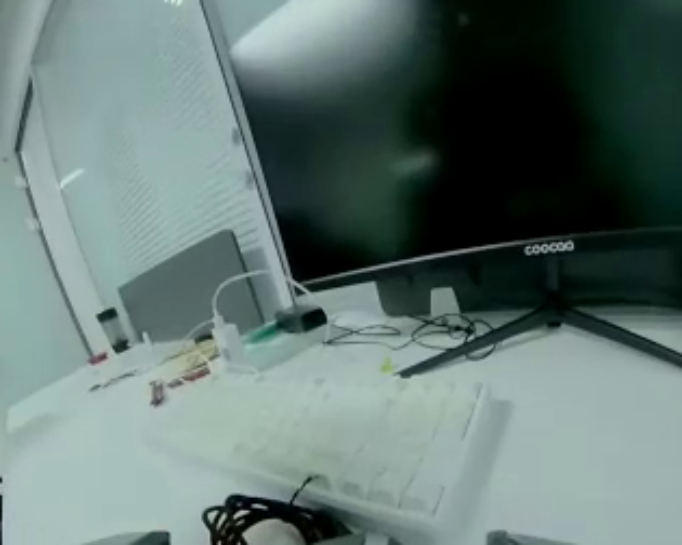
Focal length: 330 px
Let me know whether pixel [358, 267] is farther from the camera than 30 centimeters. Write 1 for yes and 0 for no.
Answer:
1
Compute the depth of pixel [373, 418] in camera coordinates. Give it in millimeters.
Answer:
222 millimeters
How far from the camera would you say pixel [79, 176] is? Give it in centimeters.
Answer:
120.7 centimeters
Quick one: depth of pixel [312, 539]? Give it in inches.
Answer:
5.4 inches
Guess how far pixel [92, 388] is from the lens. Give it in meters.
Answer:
0.730 meters
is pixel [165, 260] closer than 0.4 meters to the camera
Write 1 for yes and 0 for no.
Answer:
0
